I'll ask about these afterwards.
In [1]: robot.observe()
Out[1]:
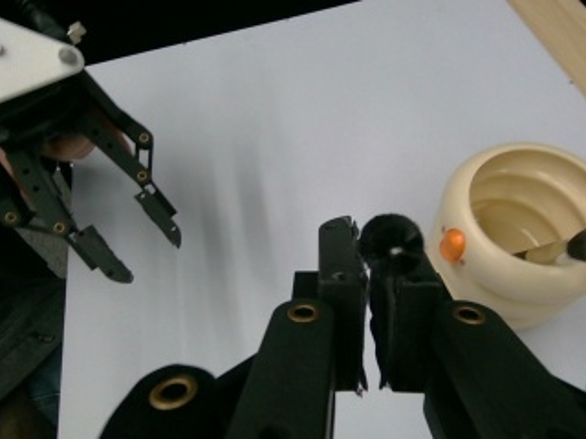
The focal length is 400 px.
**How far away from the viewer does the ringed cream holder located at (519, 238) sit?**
293 mm

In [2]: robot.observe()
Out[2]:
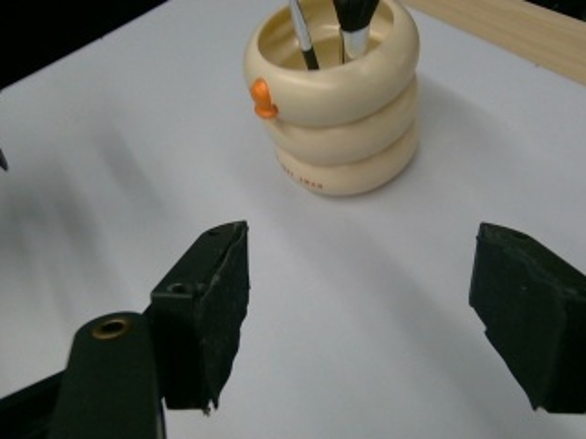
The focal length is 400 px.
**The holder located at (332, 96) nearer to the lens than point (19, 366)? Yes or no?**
Yes

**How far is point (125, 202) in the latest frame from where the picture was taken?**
334 mm

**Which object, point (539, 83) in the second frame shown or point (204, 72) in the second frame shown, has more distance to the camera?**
Point (204, 72) in the second frame shown

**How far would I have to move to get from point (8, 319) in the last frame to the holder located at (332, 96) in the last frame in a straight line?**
280 mm

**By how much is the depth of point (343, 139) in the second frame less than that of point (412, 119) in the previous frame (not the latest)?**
155 mm

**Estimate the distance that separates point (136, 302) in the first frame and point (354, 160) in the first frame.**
225 mm

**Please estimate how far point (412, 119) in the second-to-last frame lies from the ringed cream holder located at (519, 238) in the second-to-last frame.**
153 mm

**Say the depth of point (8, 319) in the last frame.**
300 mm

